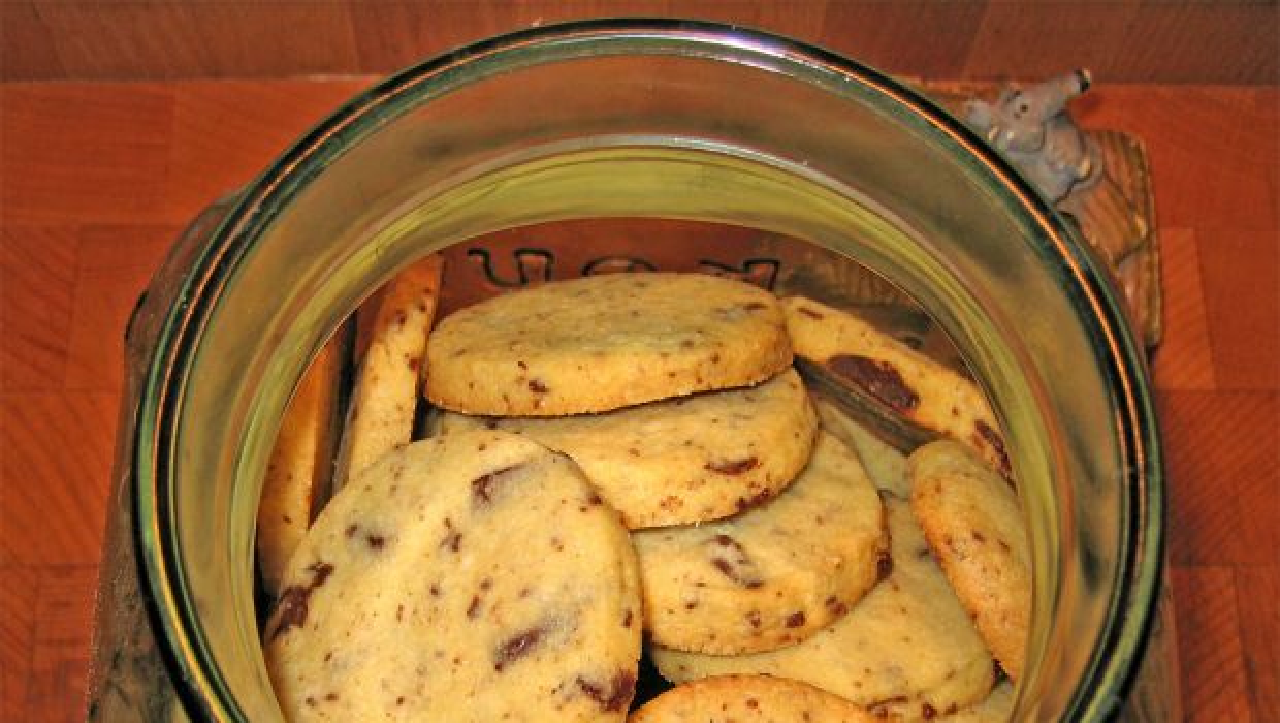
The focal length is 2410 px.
Between the chocolate chip @ (876, 381) and the cookie @ (682, 449), what's the distance, in m? Reply in plain English. -> Looks like 0.039 metres.
camera to the cookie @ (682, 449) distance pls
[m] Reply in plain English. -> Around 0.362 metres.
Guess the length of the cookie @ (682, 449). [m] Reply in plain English. -> My estimate is 0.056 metres.
What's your best estimate of how long the chocolate chip @ (876, 381) is, in m? Reply in plain English. -> around 0.016 metres
